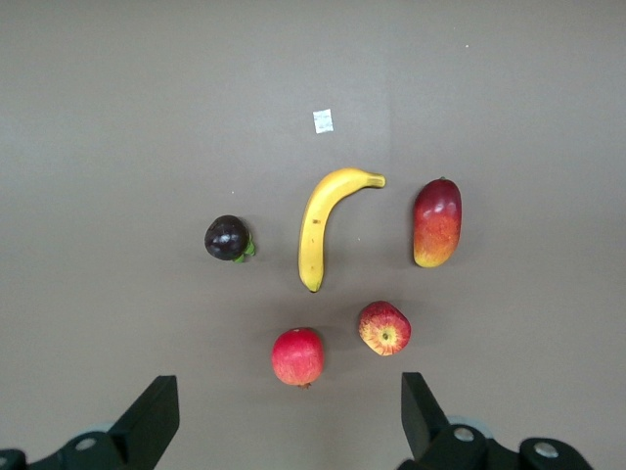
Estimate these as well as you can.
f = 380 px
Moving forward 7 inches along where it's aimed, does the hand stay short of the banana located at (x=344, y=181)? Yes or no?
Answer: Yes.
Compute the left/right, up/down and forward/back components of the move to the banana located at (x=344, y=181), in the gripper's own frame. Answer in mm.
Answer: 48 millimeters right, 109 millimeters up, 354 millimeters forward.
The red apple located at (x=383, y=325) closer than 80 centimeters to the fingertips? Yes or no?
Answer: Yes.
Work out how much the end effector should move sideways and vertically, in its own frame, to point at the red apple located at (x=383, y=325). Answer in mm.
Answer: 101 millimeters right, 84 millimeters down.
